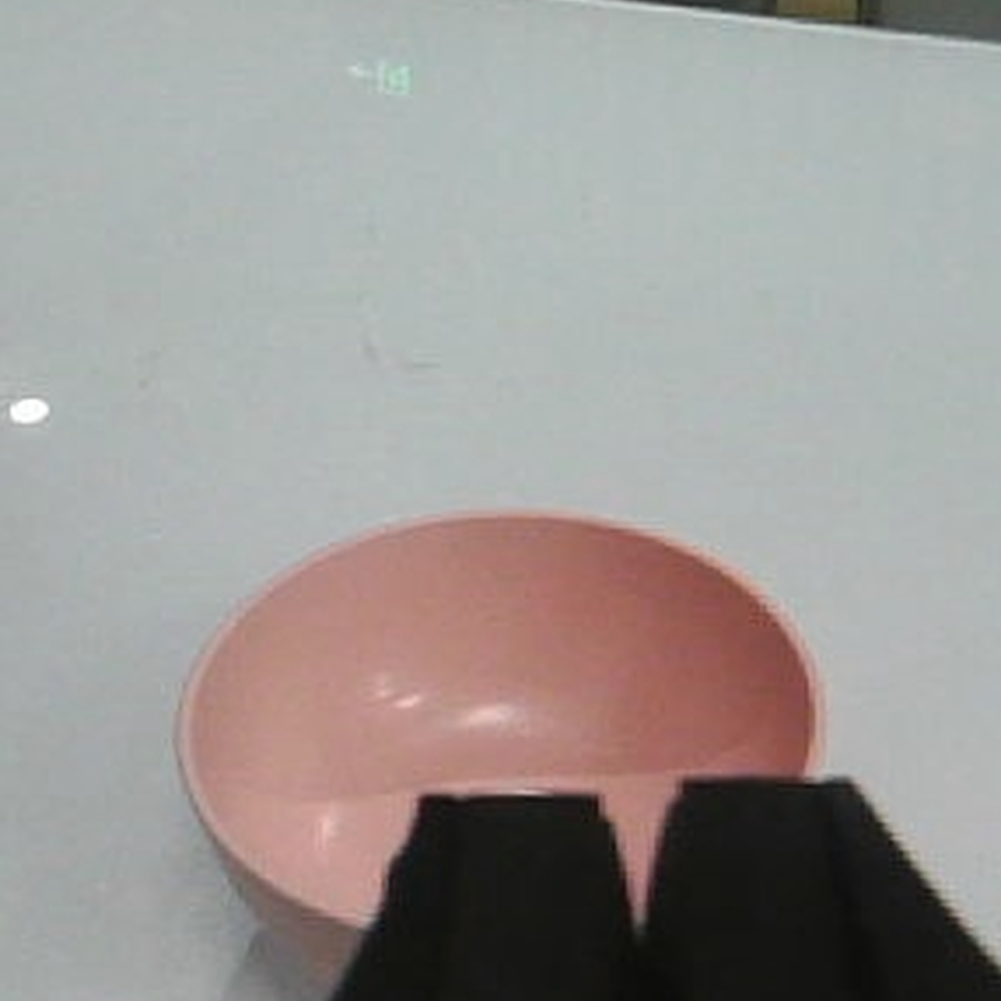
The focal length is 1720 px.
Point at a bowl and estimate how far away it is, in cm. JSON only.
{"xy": [449, 652], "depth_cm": 40.8}
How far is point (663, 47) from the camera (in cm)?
84.6
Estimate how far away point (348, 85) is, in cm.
79.7
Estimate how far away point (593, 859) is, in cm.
10.4
